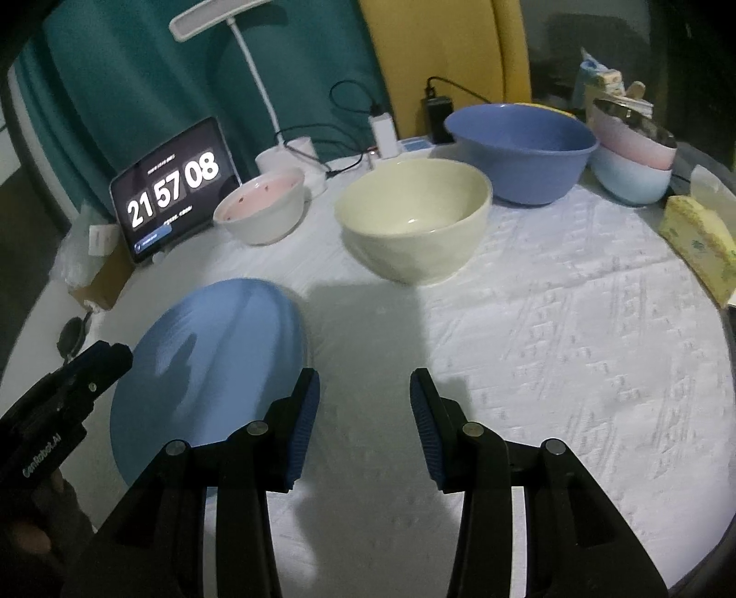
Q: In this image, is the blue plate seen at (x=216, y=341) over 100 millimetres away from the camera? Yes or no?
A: yes
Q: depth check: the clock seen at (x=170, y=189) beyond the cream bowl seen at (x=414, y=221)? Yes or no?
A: yes
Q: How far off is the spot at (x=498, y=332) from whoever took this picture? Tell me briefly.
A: About 176 millimetres.
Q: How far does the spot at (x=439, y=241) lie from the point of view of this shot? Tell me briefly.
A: Around 165 millimetres.
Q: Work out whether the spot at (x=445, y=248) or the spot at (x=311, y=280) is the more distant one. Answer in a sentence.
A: The spot at (x=311, y=280) is further.
